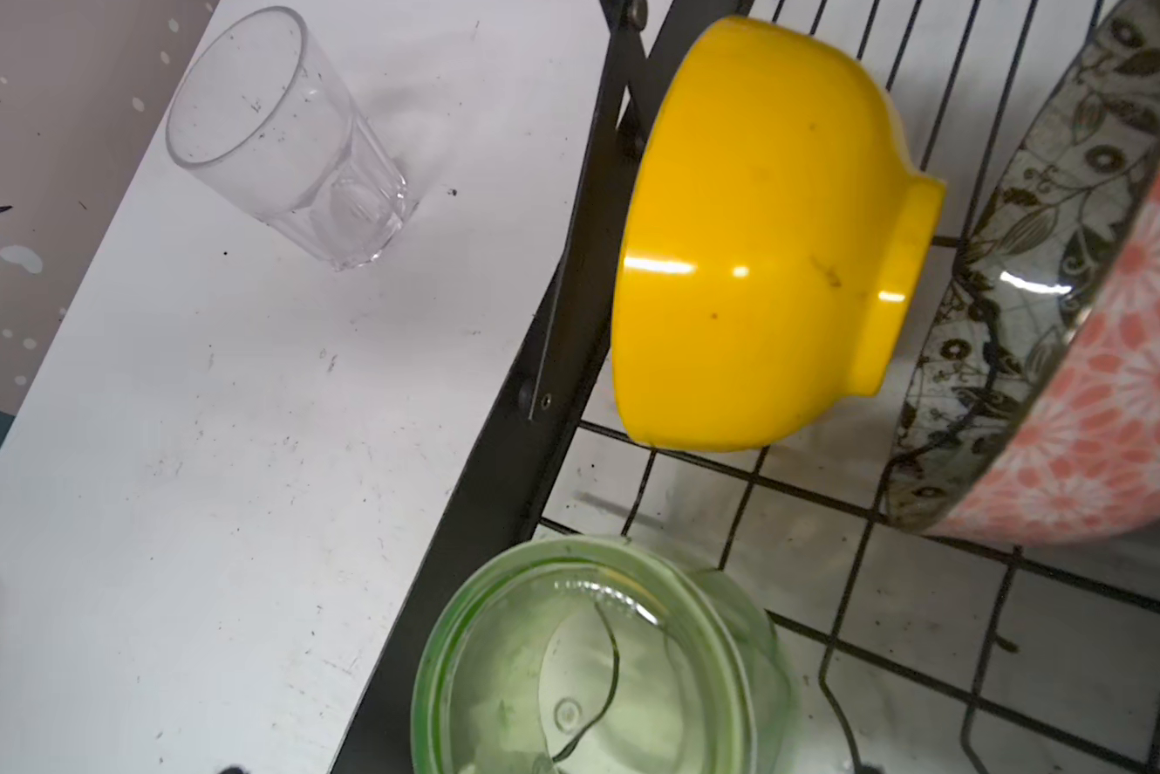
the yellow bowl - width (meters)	0.066
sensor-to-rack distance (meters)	0.151
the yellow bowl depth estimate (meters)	0.123
